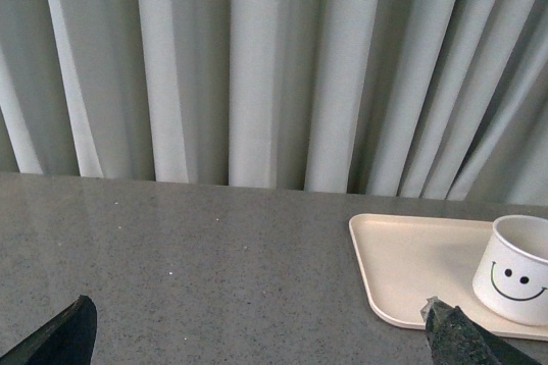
Determine the left-right offset of the white cylindrical ceramic mug seen at x=510, y=280 from the fingertips.

29.2 cm right.

